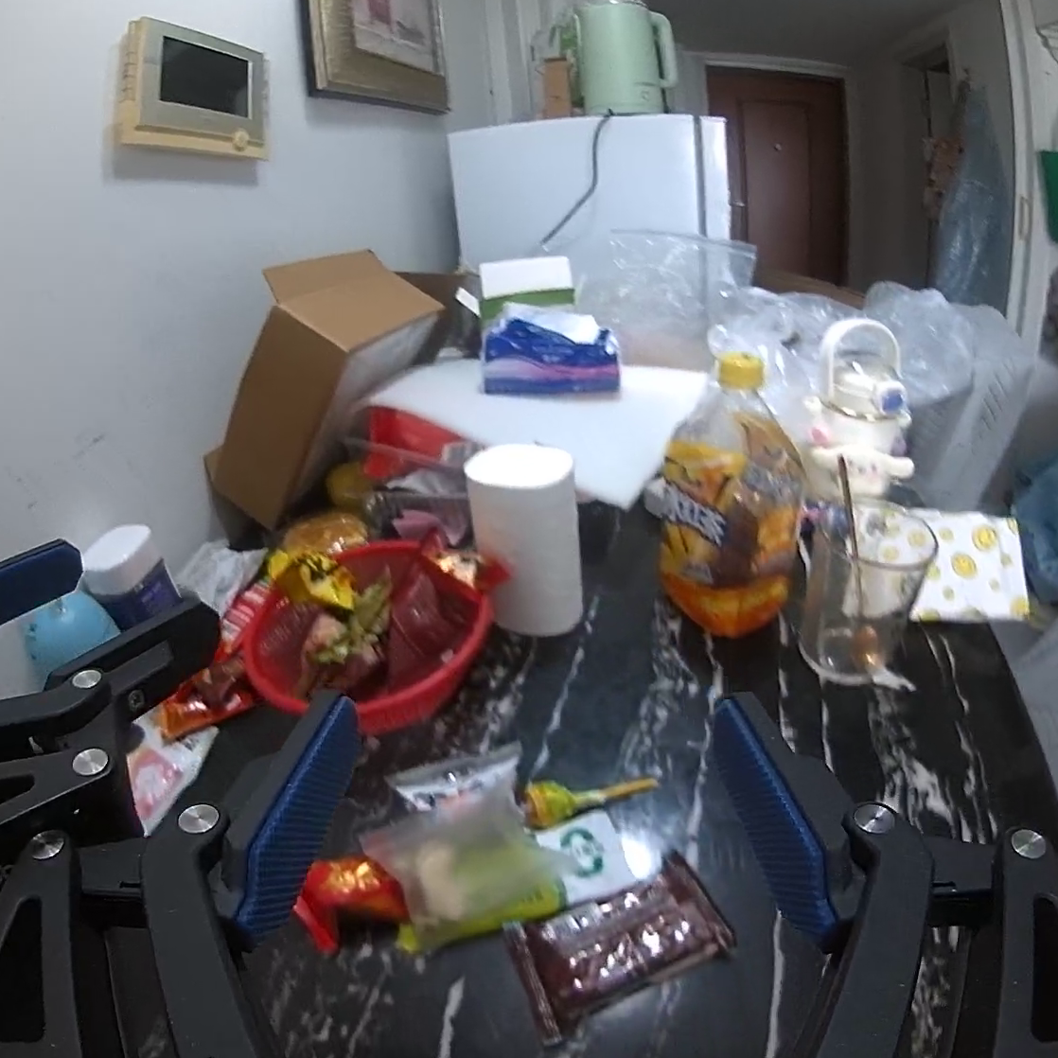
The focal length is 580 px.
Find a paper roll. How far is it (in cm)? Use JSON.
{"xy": [525, 514], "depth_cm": 38.2}
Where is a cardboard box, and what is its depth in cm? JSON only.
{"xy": [346, 322], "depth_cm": 48.9}
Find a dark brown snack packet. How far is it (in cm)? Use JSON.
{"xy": [593, 954], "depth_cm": 21.8}
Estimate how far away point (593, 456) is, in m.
0.507
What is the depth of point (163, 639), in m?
0.119
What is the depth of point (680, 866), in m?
0.258
